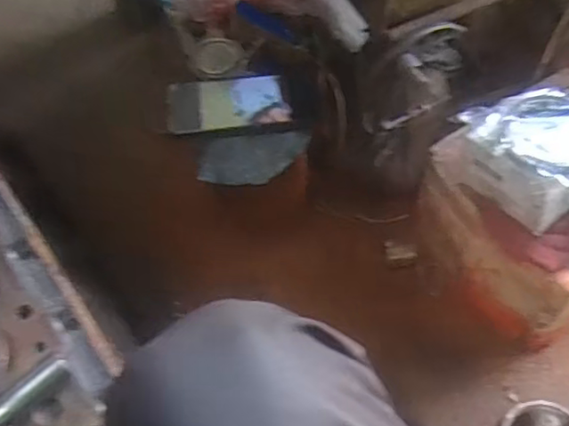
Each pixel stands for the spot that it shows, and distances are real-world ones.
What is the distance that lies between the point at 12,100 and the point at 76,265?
0.272 metres

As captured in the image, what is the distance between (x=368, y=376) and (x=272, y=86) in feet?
1.387

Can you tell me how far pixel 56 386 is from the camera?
1.348 ft

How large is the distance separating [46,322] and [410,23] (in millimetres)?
409

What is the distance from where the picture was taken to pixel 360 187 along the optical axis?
78.8 centimetres

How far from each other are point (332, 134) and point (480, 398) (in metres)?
0.360

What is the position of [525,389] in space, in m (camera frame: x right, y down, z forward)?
(0.282, 0.207, 0.703)

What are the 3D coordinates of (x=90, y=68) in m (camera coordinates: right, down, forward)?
(-0.266, -0.200, 0.874)

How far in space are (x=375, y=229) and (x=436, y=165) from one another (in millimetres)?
153

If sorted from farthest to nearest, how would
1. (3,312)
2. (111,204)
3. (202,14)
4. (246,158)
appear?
1. (202,14)
2. (111,204)
3. (246,158)
4. (3,312)

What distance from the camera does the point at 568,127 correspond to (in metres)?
0.579

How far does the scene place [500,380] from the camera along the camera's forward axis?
0.709 meters

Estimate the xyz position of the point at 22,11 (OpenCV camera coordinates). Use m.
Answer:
(-0.429, -0.332, 1.052)

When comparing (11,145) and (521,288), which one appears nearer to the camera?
(521,288)

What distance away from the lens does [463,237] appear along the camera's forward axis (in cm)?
68.9

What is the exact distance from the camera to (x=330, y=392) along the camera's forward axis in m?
0.288

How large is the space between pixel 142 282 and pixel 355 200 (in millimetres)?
286

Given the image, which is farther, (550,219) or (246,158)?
(246,158)

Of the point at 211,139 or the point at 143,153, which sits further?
the point at 143,153

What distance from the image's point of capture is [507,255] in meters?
0.637

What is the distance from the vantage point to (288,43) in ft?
2.434

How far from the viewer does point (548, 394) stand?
0.698m

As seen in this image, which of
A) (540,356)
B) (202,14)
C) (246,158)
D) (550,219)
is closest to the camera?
(550,219)
